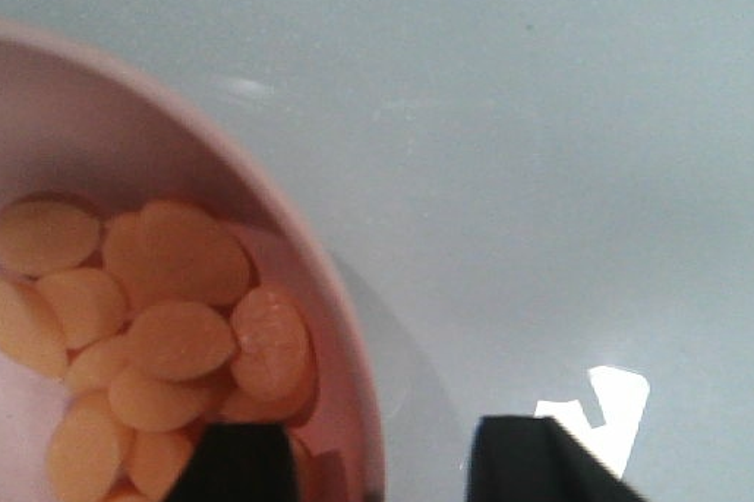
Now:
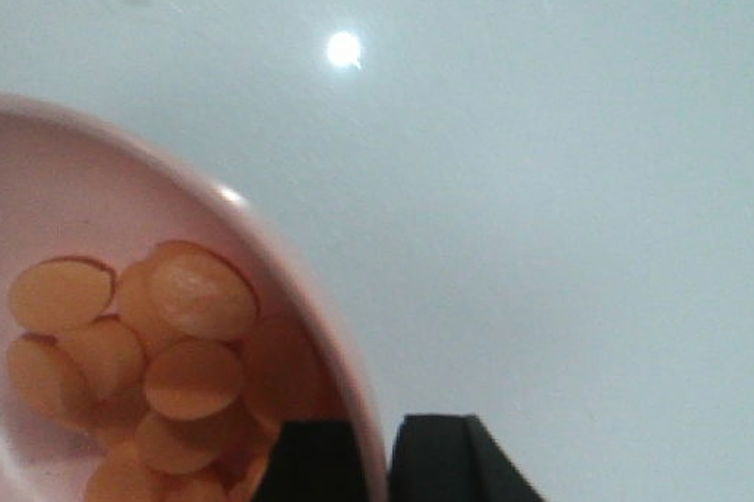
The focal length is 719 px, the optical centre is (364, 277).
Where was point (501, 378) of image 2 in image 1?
[371, 4]
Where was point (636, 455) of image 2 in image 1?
[590, 95]
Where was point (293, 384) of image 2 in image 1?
moved
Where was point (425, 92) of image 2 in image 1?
out of view
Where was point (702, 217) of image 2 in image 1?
out of view
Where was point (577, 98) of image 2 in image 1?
out of view
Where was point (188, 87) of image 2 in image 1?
out of view
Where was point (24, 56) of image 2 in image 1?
out of view
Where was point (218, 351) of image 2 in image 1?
moved
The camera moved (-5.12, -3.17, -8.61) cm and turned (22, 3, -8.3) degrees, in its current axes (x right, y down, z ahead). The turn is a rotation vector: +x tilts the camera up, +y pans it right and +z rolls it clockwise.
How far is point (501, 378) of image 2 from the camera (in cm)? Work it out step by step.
Match in image 1: (371, 4)
Lens distortion: small
With the camera's turn undone = (371, 4) rotated by (-22, -3, 8.3) degrees = (351, 292)
Parallax in x = 351 - 501 = -150 px
Pixels from centre = 351 - 364 = -13 px
Depth = (focal length * move right - pixels from centre * move ahead) / parallax = (719 * (-5.12) - (-13) * (-8.61)) / (-150) = (-3681.28 - 111.93) / (-150) = -3793.21 / (-150) = 25.3 cm
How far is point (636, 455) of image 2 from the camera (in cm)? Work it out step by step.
Match in image 1: (590, 95)
Lens distortion: small
With the camera's turn undone = (590, 95) rotated by (-22, -3, 8.3) degrees = (550, 406)
Parallax in x = 550 - 636 = -86 px
Pixels from centre = 550 - 364 = 186 px
Depth = (focal length * move right - pixels from centre * move ahead) / parallax = (719 * (-5.12) - 186 * (-8.61)) / (-86) = (-3681.28 - (-1601.46)) / (-86) = -2079.82 / (-86) = 24.2 cm
